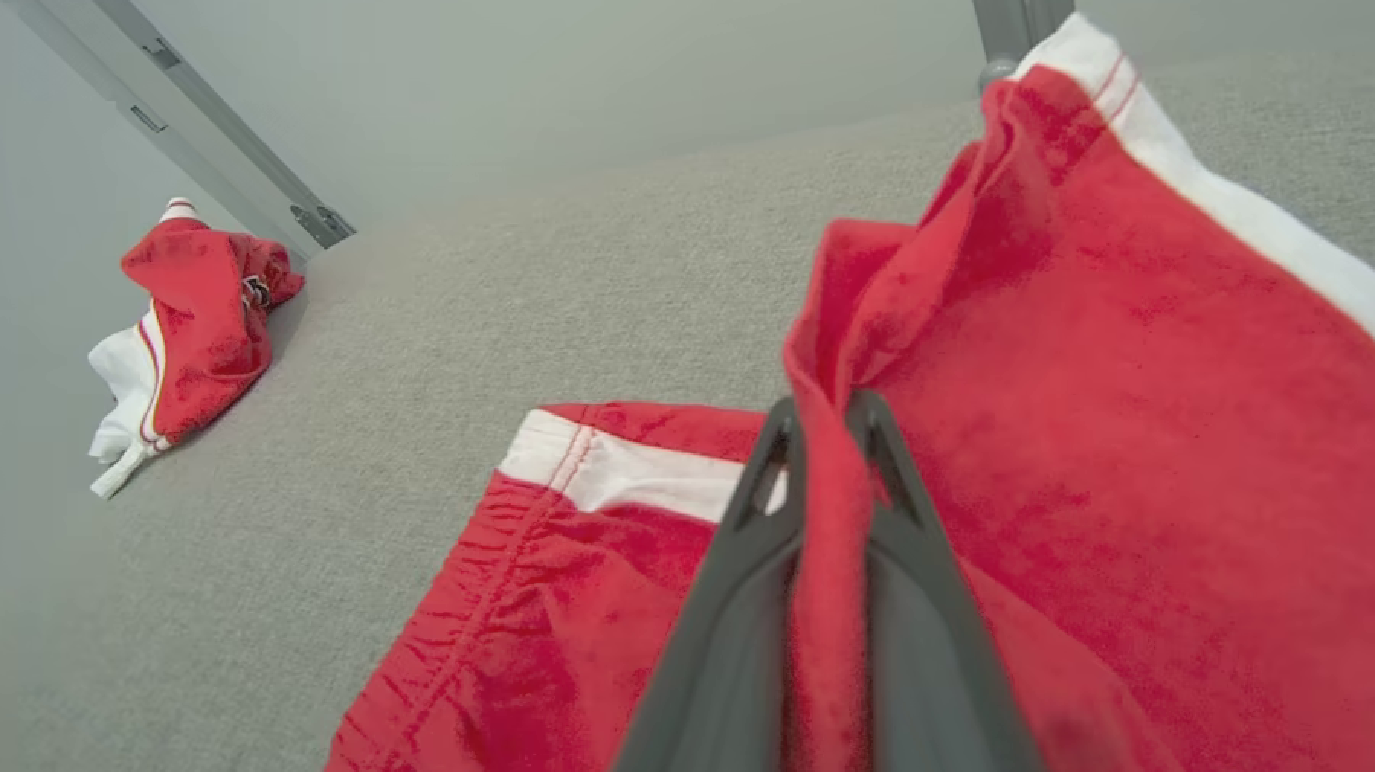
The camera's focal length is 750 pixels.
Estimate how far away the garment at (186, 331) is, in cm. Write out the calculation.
Physical size ~ 15.6 cm
Opposite edges: (122, 484), (229, 232)
Apparent size = sqrt((229 - 122)**2 + (484 - 232)**2) = 274 px
Distance from the camera = focal length * physical size / apparent size = 750 * 15.6 / 274 = 42.7 cm
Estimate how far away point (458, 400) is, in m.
0.323
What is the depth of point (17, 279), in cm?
75.4
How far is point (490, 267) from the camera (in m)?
0.407
